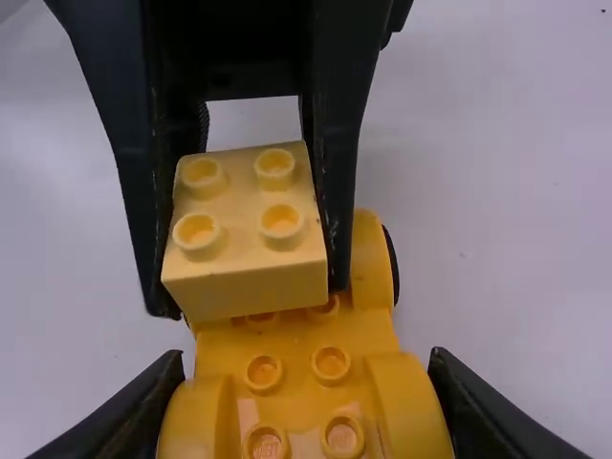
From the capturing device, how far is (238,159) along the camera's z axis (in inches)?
3.49

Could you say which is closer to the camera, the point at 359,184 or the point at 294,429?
the point at 294,429

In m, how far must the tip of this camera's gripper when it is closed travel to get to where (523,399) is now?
0.060

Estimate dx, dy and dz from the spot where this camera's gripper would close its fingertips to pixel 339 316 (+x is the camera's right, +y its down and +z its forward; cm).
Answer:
(0.8, -1.3, 0.5)

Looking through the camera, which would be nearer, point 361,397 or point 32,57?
point 361,397

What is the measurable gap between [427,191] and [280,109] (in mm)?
101

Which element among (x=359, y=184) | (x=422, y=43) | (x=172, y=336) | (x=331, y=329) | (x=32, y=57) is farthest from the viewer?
(x=32, y=57)

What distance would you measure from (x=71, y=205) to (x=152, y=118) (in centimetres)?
12.7

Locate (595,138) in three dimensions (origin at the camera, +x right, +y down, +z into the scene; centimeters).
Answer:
(13.1, -4.4, 16.9)

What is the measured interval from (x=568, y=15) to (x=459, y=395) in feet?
0.980

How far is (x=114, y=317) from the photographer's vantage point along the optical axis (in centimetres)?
13.1

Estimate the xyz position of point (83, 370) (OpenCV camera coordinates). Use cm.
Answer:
(-7.2, 4.4, 11.9)

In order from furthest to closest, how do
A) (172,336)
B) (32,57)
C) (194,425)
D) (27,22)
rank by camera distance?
(27,22) > (32,57) > (172,336) > (194,425)

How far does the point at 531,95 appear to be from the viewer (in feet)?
0.647

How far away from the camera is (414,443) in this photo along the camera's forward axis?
2.79 inches

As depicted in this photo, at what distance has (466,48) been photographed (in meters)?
0.240

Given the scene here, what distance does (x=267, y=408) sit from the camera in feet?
0.280

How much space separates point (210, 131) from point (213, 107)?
0.085 feet

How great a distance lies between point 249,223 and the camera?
81 mm

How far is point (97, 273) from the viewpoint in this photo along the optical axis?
145 mm

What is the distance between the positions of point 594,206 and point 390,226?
7.9cm

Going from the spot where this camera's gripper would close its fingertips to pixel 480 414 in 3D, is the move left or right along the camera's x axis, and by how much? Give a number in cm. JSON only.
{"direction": "right", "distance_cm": 3.0}

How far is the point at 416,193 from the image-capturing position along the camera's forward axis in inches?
6.18

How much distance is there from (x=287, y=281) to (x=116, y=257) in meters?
0.101

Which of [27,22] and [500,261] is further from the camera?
[27,22]

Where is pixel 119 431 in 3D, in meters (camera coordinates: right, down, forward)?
(-0.031, 0.032, 0.061)

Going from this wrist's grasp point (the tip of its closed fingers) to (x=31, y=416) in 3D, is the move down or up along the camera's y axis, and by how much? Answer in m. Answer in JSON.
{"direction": "down", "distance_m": 0.020}
